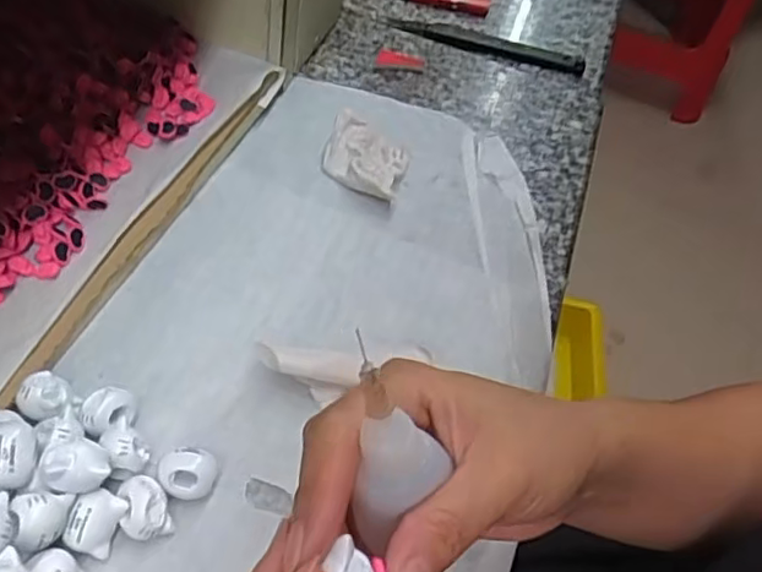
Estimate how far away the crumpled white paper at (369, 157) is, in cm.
43.2
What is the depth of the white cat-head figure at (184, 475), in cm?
30.5
